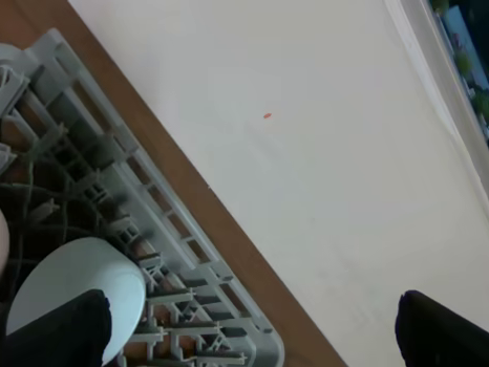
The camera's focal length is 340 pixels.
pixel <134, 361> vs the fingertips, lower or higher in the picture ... lower
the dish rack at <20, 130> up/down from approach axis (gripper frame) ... down: 3cm
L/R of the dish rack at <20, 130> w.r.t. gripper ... left
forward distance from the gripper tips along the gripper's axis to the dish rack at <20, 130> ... 28cm
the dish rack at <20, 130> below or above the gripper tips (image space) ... above
